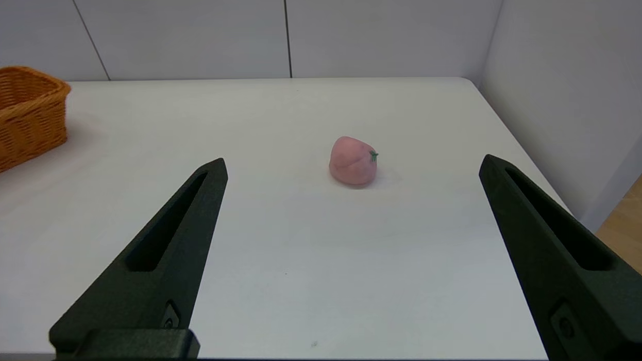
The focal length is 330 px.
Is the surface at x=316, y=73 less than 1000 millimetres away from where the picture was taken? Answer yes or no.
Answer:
yes
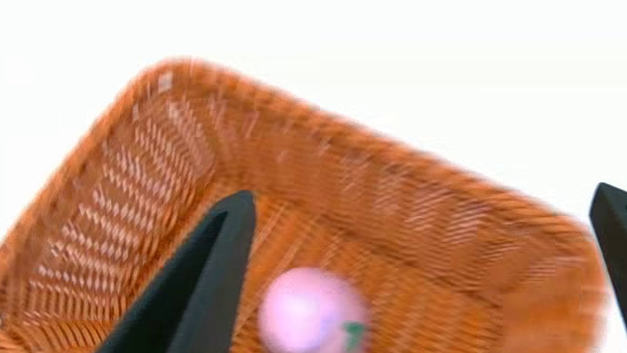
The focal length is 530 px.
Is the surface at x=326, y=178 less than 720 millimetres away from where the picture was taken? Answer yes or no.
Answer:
yes
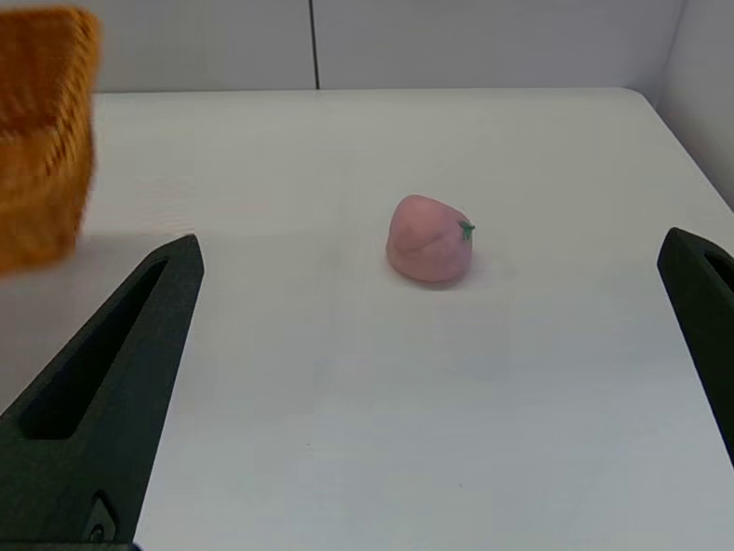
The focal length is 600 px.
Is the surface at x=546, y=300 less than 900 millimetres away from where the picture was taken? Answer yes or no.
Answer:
yes
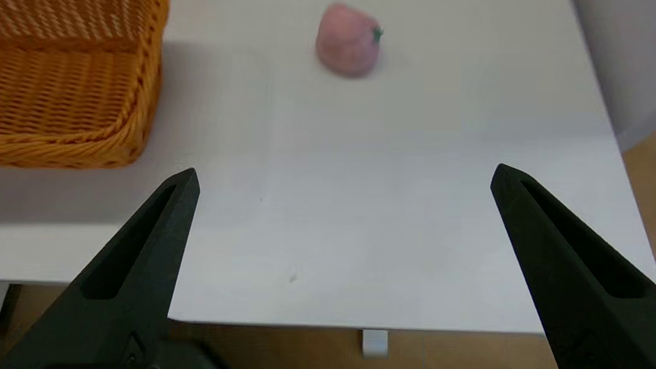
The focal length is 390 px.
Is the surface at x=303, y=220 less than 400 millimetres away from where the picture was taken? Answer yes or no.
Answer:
yes
